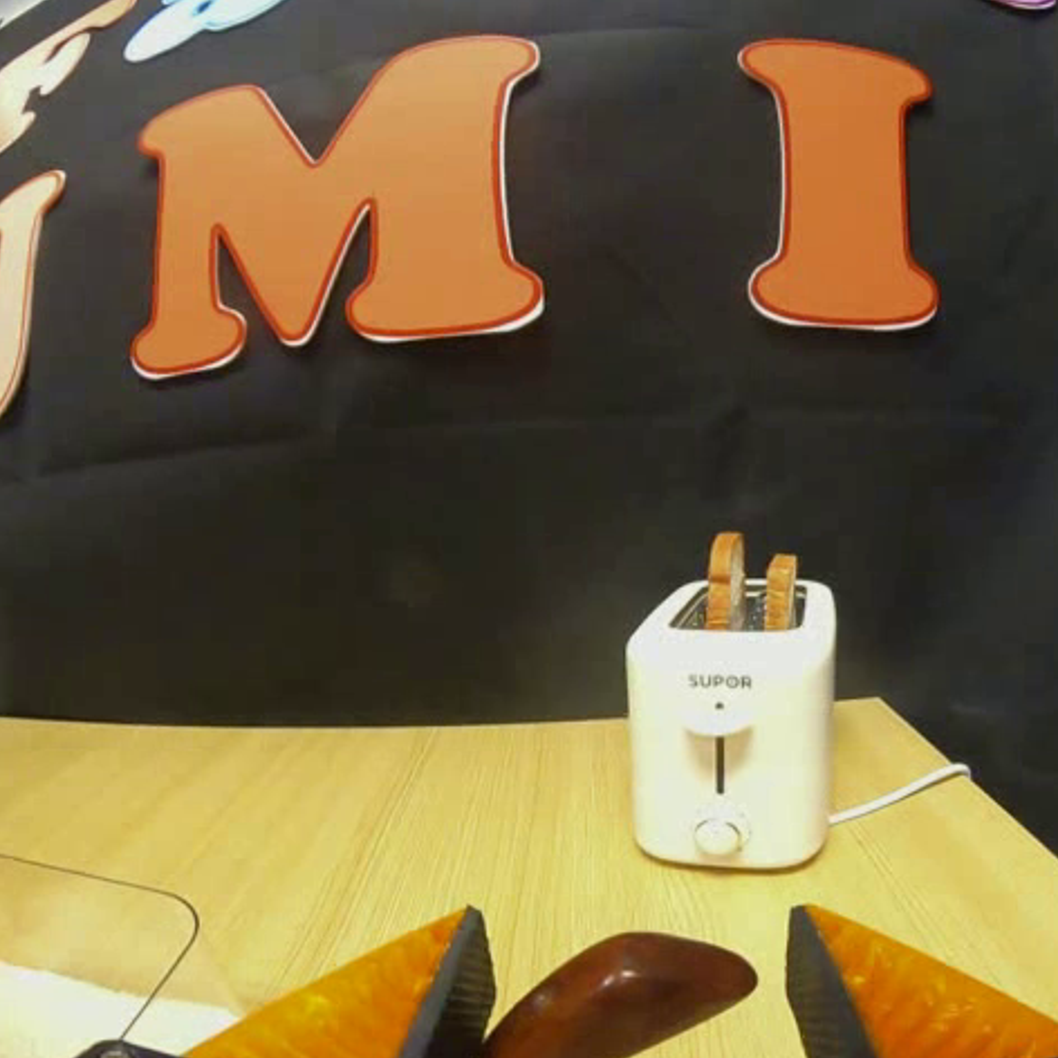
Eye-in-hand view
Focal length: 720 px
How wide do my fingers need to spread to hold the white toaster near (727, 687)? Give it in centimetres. 12.0cm.
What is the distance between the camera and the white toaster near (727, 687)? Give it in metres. 0.403m.
